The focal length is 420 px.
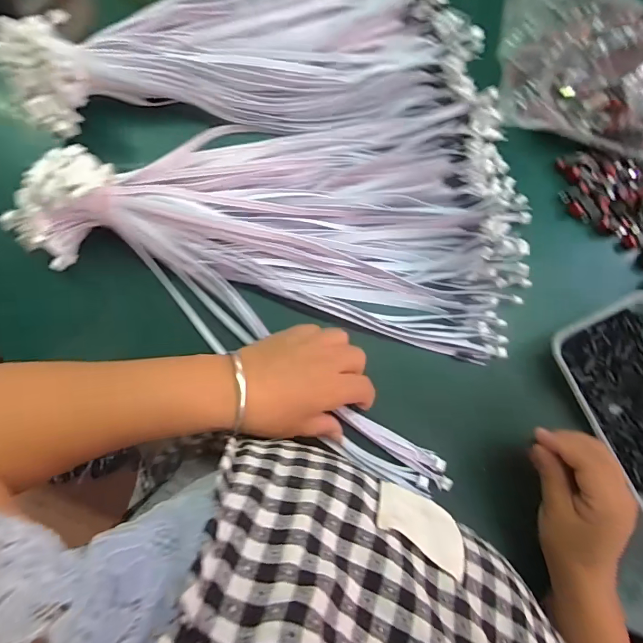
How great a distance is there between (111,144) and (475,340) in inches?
16.38

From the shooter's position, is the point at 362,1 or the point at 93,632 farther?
the point at 362,1

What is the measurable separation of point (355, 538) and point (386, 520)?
0.076 ft

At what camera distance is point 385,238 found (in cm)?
38.4

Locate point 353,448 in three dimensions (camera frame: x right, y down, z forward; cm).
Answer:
(2.8, 10.9, 36.1)

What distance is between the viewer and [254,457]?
0.251m

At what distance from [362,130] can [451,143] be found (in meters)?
0.085

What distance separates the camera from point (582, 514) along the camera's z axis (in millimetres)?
291

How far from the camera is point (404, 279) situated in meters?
0.377

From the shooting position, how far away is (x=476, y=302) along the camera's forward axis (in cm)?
37.8

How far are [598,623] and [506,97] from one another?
452mm

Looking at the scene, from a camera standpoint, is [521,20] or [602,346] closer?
[602,346]

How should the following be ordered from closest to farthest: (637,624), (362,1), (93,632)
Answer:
(93,632) < (637,624) < (362,1)

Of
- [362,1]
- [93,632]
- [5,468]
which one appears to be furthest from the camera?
[362,1]

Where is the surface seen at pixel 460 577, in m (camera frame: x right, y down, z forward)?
(0.078, 0.144, 0.234)

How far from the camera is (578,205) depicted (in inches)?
15.60

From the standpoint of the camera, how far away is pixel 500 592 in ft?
0.775

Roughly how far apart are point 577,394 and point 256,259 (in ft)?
0.965

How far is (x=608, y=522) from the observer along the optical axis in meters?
0.280

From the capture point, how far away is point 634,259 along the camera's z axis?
38.7cm

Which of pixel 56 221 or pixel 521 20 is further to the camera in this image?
pixel 521 20

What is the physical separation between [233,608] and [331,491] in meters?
0.079

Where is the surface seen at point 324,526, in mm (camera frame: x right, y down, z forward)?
(2, 108, 223)
